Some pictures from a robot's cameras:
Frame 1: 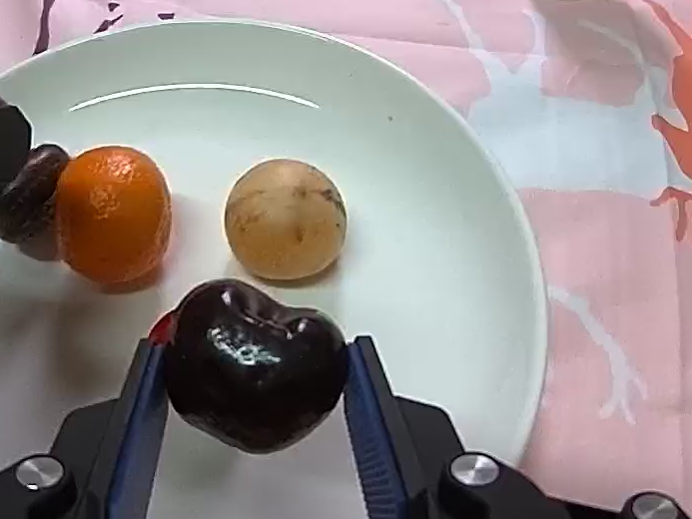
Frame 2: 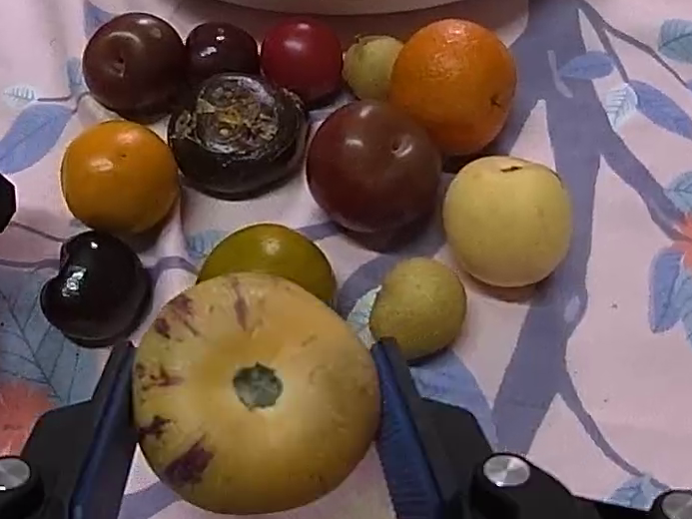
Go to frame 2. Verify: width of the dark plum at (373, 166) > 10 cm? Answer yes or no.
No

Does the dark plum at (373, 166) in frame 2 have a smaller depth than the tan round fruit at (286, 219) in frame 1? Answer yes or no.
Yes

